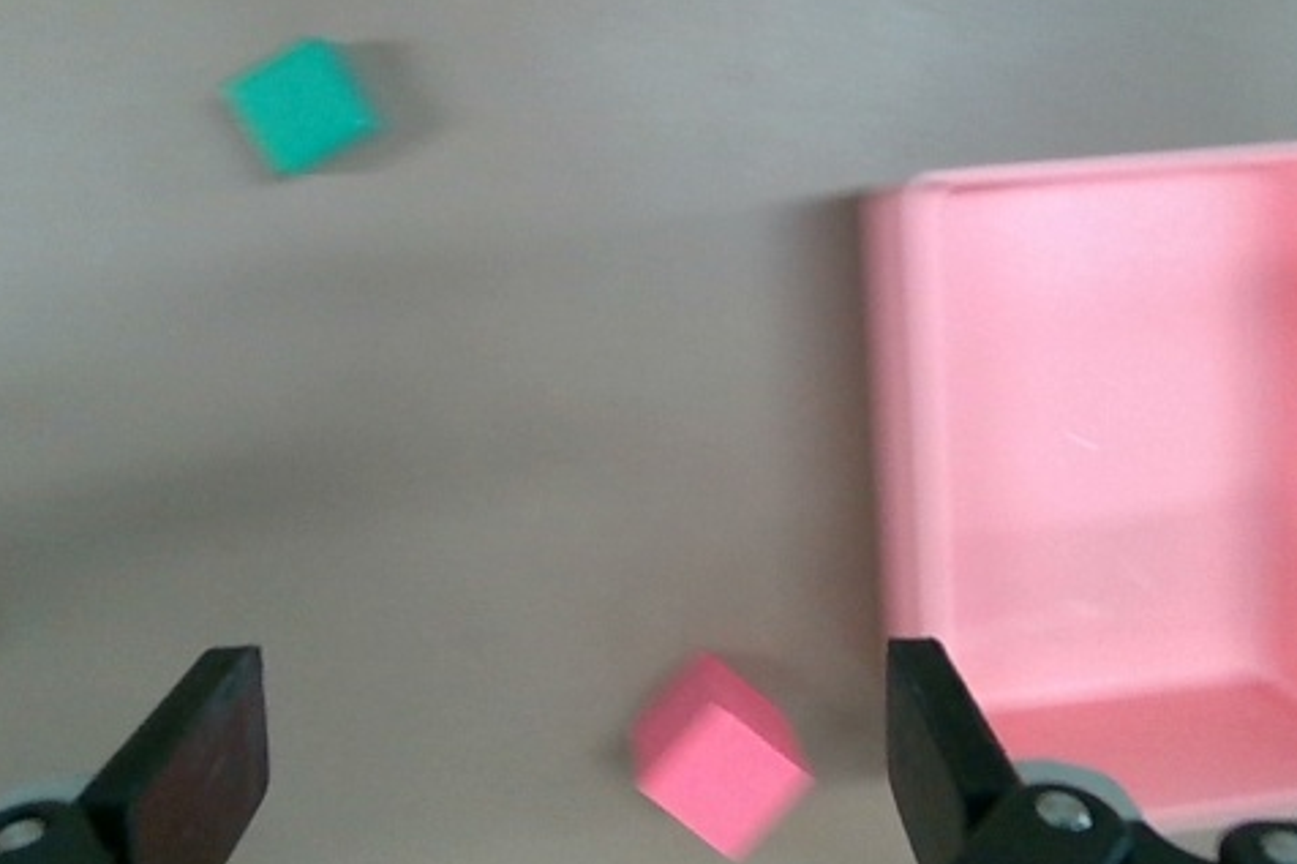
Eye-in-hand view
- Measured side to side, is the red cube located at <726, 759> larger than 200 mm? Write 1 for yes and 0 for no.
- 0
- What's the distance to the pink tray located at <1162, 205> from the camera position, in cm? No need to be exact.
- Roughly 56 cm.
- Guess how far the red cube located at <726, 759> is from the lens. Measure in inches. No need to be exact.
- Roughly 21 in from the viewpoint.
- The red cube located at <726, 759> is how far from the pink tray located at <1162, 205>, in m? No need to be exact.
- Roughly 0.37 m.
